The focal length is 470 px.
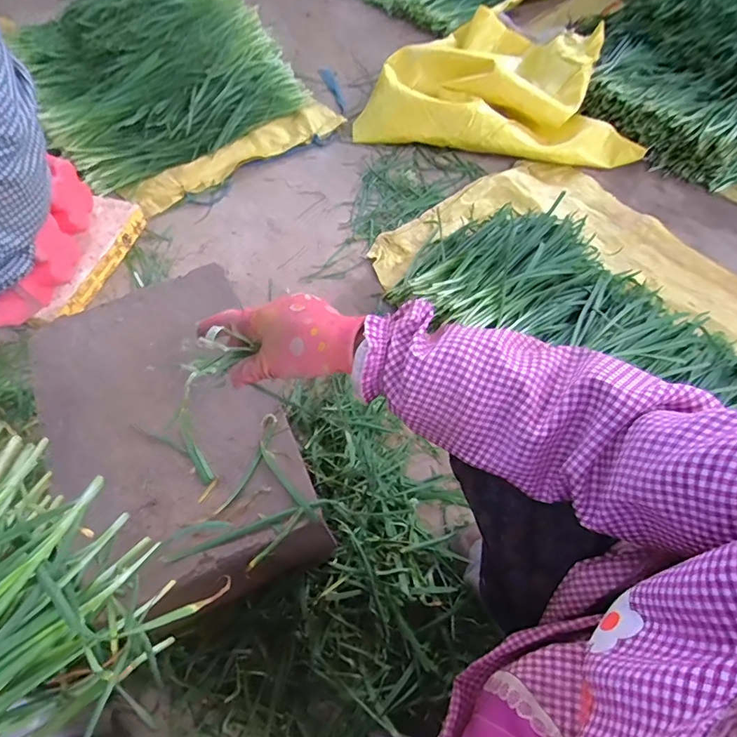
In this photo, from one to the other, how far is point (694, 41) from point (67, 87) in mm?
1512

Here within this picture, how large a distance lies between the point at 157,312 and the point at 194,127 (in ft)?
2.24

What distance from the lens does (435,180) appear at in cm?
115.8

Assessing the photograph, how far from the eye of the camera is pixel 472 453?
0.39 meters

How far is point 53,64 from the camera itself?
4.203 feet

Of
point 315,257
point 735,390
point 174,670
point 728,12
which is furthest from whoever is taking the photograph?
point 728,12

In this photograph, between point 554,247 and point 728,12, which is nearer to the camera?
point 554,247

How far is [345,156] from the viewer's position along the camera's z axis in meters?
1.20

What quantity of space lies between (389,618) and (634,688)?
1.463 ft

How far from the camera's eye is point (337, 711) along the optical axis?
0.56 metres

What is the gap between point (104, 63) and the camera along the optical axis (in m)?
1.23

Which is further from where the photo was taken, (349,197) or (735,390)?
(349,197)

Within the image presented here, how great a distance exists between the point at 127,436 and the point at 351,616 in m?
0.38

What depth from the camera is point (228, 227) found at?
3.554ft

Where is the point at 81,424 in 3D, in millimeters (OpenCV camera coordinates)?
(-365, 75, 596)

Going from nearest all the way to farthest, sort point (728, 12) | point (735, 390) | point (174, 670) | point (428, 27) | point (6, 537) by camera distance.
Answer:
point (6, 537), point (174, 670), point (735, 390), point (728, 12), point (428, 27)

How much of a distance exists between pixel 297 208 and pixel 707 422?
0.97m

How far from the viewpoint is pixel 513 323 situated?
2.647 feet

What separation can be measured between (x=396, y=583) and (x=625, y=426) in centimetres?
42.3

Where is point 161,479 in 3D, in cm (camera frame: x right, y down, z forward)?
(-24.9, 13.7, 55.7)

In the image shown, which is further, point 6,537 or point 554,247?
point 554,247

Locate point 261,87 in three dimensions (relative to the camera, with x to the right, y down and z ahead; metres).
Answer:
(-0.267, -0.684, 1.251)

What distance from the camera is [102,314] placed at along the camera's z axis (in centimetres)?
69.3
